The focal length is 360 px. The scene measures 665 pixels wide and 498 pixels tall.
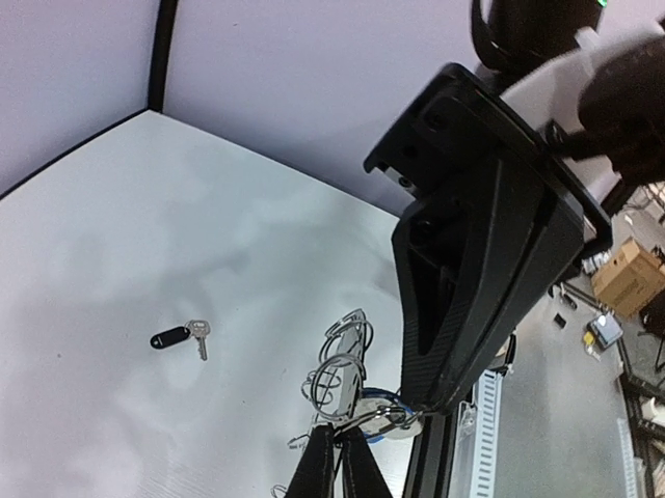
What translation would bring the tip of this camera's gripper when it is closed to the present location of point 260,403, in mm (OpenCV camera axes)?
(-73, 111, 265)

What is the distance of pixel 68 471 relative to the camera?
0.231 m

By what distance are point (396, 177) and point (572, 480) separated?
1.817ft

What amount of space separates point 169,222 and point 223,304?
164 mm

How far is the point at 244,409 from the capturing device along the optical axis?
0.347 m

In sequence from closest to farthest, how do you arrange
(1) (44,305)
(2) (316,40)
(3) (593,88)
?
(3) (593,88), (1) (44,305), (2) (316,40)

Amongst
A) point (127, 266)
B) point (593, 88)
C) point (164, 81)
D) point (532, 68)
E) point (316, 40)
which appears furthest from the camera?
point (164, 81)

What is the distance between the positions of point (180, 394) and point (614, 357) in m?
0.859

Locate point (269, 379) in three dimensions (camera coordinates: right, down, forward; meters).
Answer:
(-0.063, 0.145, 0.381)

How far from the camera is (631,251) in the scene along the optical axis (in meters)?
2.131

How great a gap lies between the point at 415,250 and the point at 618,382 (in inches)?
30.65

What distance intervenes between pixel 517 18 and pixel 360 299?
1.398ft

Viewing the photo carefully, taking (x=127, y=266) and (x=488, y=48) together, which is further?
(x=127, y=266)

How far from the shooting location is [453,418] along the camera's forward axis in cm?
40.9

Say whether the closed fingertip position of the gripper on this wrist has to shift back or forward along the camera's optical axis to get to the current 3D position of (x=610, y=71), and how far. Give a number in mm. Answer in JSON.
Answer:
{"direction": "back", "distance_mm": 27}

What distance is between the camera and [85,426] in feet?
0.882

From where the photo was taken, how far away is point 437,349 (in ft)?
0.307

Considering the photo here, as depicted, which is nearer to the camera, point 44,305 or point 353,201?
point 44,305

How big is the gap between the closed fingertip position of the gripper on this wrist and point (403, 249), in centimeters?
7.5

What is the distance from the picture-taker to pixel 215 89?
0.690m

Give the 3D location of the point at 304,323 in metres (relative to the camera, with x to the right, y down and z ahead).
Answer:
(-0.027, 0.093, 0.451)

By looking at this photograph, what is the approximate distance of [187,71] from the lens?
2.226 feet

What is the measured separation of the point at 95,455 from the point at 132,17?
72.7cm

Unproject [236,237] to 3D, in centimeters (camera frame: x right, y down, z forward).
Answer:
(-13.3, -2.0, 52.0)

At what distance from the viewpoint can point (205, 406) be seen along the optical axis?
33.4 centimetres

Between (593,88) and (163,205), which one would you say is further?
(163,205)

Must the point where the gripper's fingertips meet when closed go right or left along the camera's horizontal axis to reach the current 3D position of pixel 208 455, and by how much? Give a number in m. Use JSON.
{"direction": "left", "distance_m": 0.118}
